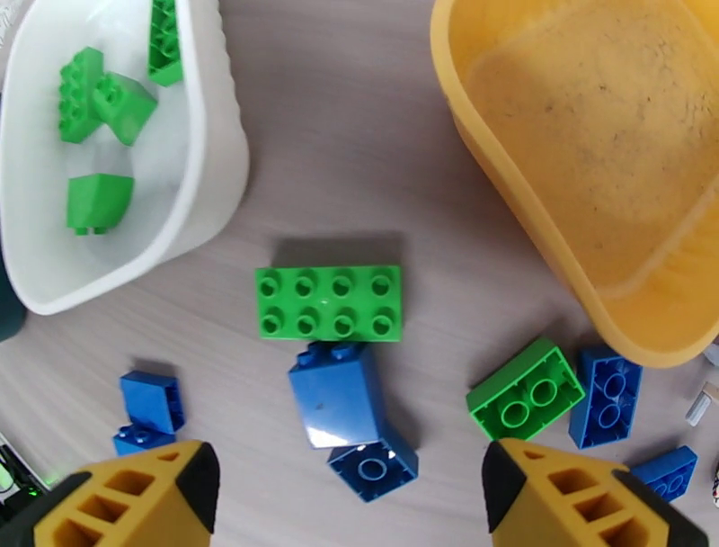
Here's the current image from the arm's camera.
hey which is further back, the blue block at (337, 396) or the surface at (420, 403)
the surface at (420, 403)
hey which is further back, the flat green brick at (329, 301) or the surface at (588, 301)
the flat green brick at (329, 301)
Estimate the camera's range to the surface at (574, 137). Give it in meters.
0.144 meters
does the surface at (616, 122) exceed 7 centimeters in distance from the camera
yes
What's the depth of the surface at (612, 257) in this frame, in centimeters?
14.8 centimeters
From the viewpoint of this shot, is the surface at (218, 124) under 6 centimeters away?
no
